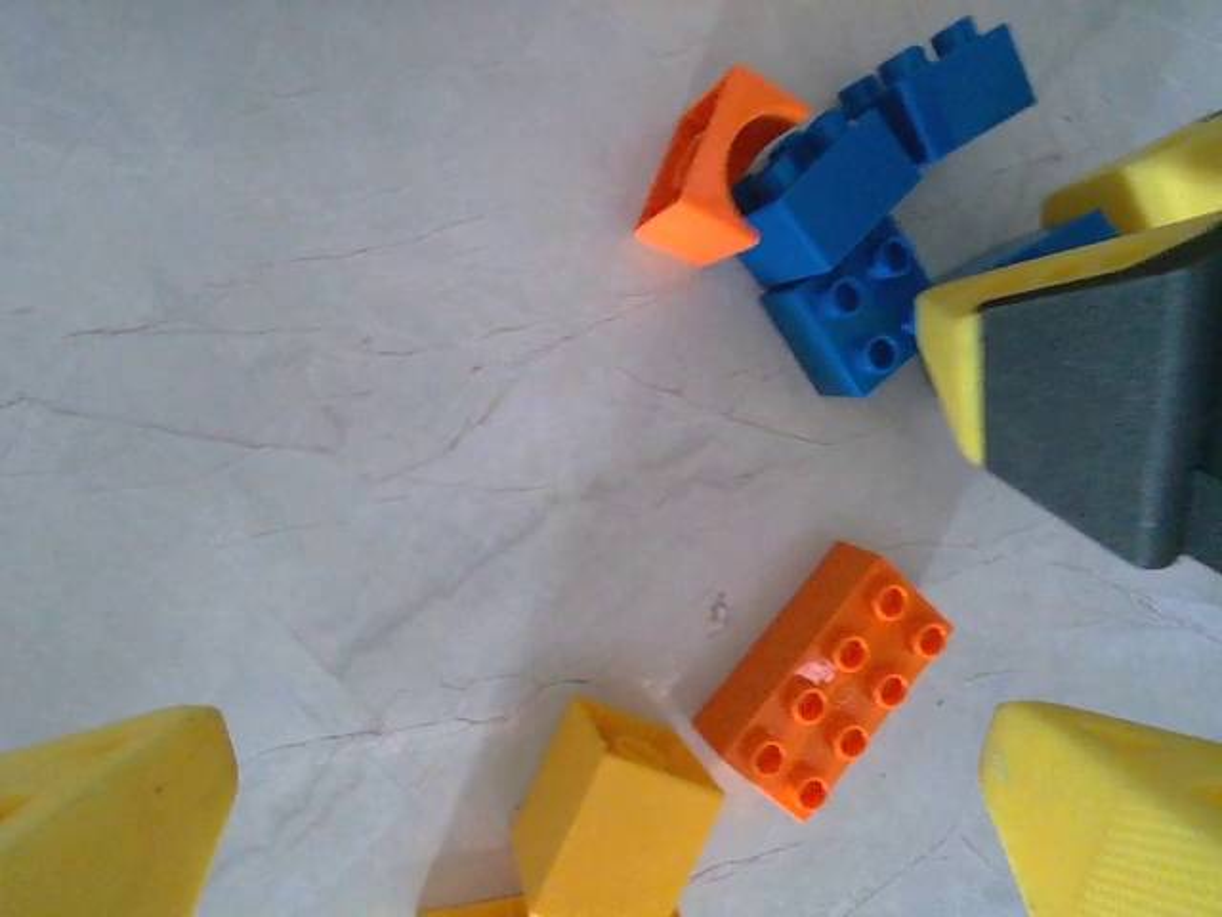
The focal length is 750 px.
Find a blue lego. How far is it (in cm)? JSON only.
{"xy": [940, 104], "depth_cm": 16.3}
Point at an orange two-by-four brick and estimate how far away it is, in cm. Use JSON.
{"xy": [837, 660], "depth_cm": 18.0}
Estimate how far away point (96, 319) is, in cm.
15.3
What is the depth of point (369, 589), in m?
0.173
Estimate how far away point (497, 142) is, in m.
0.170
